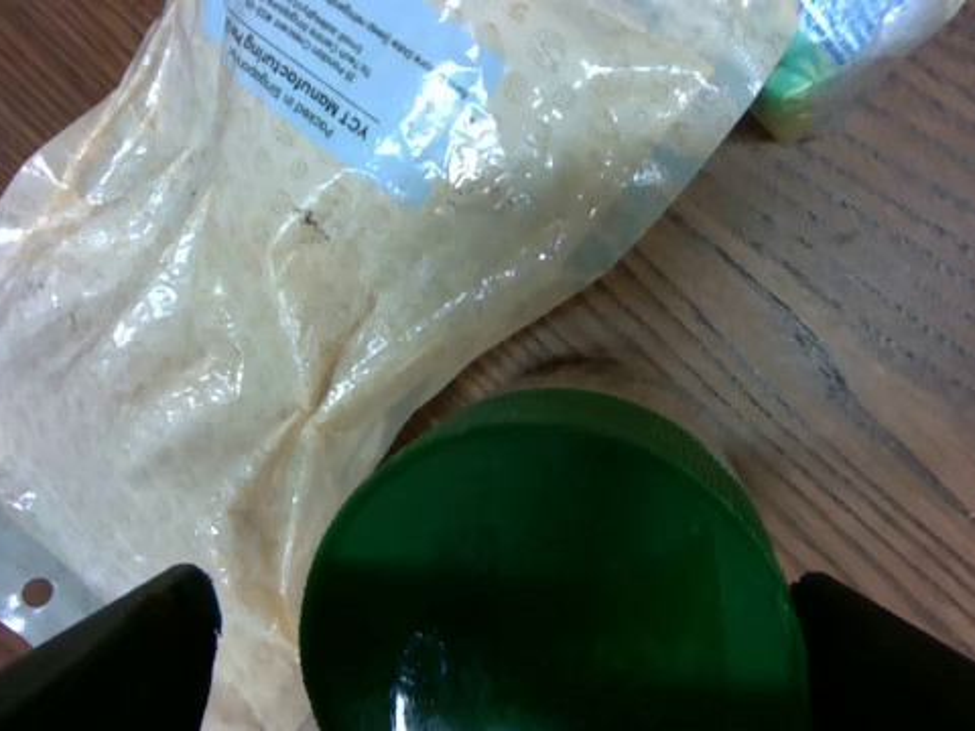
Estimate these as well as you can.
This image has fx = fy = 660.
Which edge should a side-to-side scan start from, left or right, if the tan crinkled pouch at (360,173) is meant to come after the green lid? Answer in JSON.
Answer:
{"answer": "right"}
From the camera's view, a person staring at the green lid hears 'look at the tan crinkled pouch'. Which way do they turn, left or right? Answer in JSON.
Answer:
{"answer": "left"}
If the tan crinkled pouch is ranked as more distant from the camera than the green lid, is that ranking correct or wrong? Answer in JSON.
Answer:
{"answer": "correct"}
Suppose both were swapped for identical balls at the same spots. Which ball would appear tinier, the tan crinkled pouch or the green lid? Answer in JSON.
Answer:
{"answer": "the tan crinkled pouch"}
